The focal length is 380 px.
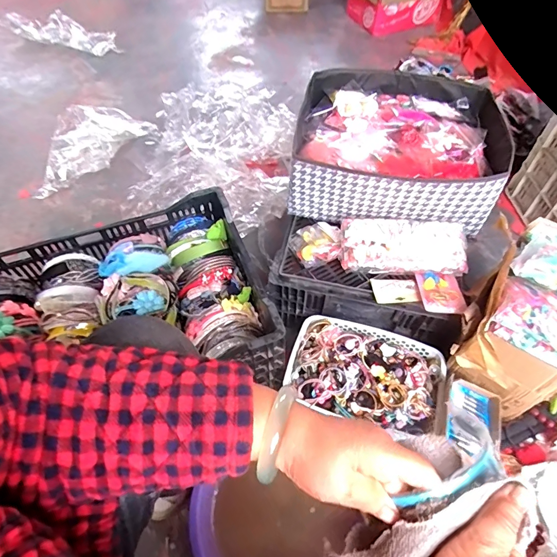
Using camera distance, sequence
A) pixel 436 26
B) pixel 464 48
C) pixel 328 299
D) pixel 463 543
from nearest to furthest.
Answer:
pixel 463 543, pixel 328 299, pixel 464 48, pixel 436 26

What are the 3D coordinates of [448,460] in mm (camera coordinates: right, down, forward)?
(129, 138, 287)

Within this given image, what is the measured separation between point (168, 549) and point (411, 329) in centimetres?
61.8

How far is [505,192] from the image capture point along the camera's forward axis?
3.808 feet

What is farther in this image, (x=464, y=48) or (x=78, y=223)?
(x=464, y=48)

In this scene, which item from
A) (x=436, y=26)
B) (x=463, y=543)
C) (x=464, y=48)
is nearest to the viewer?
(x=463, y=543)

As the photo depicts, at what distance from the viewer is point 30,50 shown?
1803 millimetres

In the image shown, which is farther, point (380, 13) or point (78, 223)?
point (380, 13)

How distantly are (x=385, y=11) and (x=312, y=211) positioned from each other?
1.49m

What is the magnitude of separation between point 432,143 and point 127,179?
0.95 m

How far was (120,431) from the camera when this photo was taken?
10.54 inches

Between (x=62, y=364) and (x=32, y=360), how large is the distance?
22mm

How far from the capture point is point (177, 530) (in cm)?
68.0

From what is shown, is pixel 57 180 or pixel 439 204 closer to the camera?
pixel 439 204

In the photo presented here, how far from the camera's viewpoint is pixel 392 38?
6.119 ft

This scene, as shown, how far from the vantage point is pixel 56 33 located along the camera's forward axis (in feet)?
5.82

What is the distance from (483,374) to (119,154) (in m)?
1.17

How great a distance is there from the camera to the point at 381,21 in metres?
1.79

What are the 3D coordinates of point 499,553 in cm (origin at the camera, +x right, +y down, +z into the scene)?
(14.2, 17.7, 24.3)

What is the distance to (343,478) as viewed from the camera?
0.26 m

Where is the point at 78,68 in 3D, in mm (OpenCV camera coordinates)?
(-893, -939, 1688)

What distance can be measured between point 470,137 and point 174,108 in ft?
2.89

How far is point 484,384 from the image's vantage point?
0.70 meters
